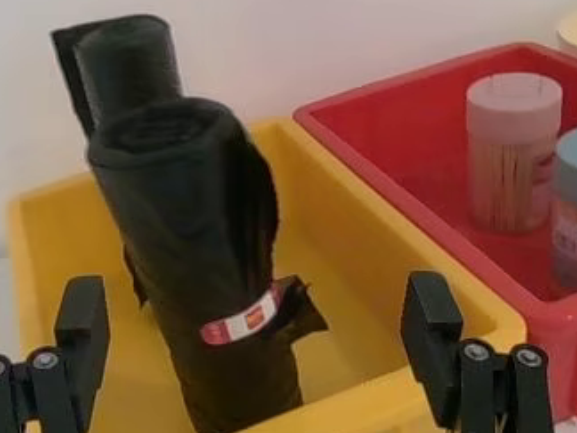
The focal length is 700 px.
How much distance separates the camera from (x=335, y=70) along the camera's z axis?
518mm

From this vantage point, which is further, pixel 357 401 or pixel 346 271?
pixel 346 271

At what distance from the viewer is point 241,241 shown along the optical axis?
23.2cm

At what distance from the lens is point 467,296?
28.5 centimetres

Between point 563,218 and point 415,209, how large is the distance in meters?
0.074

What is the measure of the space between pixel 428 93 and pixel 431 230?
0.200 m

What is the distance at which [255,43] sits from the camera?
48.2 cm

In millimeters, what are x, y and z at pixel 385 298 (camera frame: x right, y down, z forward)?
(50, 43, 367)

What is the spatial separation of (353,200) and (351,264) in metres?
0.048

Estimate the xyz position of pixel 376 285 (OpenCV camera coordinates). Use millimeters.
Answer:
(46, 37, 373)

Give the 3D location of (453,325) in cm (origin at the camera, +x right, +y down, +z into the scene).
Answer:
(3.8, 2.5, 16.5)

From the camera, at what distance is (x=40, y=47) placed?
17.12 inches

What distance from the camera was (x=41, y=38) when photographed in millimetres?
432

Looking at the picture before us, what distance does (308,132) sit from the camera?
44.8 cm

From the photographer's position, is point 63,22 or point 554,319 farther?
point 63,22

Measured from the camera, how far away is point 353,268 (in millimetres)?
400

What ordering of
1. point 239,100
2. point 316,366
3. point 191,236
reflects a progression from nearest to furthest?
point 191,236 → point 316,366 → point 239,100

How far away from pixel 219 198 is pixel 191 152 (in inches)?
0.77

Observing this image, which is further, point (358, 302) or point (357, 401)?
point (358, 302)

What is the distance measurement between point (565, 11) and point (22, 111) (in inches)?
16.98

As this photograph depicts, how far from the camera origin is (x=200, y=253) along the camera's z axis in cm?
22.6

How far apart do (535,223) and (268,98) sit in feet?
0.659

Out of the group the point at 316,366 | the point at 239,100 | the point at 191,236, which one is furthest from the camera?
the point at 239,100
